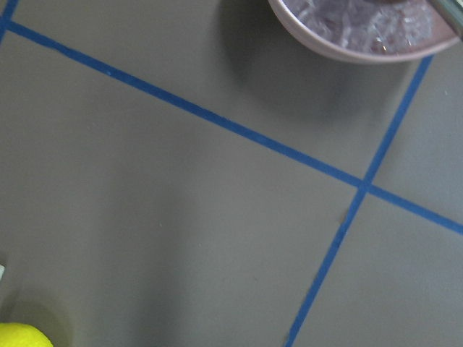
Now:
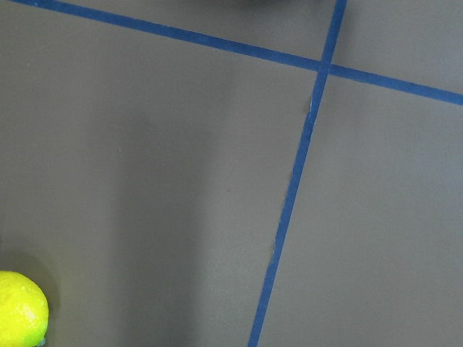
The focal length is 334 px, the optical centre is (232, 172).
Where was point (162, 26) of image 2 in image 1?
[226, 119]
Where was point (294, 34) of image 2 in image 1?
[343, 151]
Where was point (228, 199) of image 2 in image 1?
[254, 287]
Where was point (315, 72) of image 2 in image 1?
[356, 188]
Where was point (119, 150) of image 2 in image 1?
[161, 224]
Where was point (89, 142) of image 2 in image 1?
[133, 211]
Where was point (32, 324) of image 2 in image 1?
out of view
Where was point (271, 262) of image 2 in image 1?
out of view
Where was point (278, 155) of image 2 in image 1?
[308, 256]
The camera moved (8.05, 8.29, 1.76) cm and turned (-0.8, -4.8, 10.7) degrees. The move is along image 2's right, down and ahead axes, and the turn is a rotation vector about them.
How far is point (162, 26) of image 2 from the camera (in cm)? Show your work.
Match in image 1: (226, 119)
Lens distortion: small
Without the rotation = (226, 119) rotated by (0.8, 4.8, -10.7) degrees = (244, 114)
Shift in y = 114 - 26 = 88 px
Pixels from centre = 114 - 172 = -58 px
Depth = (focal length * move down - pixels from centre * move ahead) / shift = (334 * 8.29 - (-58) * 1.76) / 88 = (2768.86 - (-102.08)) / 88 = 2870.94 / 88 = 32.6 cm
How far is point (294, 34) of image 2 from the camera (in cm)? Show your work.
Match in image 1: (343, 151)
Lens distortion: small
Without the rotation = (343, 151) rotated by (0.8, 4.8, -10.7) degrees = (369, 122)
Shift in y = 122 - 34 = 88 px
Pixels from centre = 122 - 172 = -50 px
Depth = (focal length * move down - pixels from centre * move ahead) / shift = (334 * 8.29 - (-50) * 1.76) / 88 = (2768.86 - (-88)) / 88 = 2856.86 / 88 = 32.5 cm
